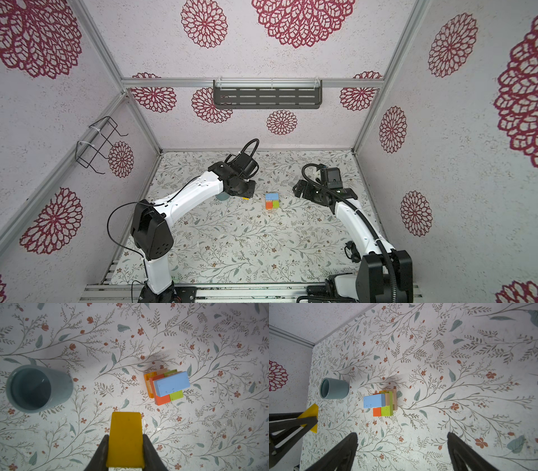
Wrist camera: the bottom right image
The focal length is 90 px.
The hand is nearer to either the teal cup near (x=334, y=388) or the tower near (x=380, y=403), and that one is the tower.
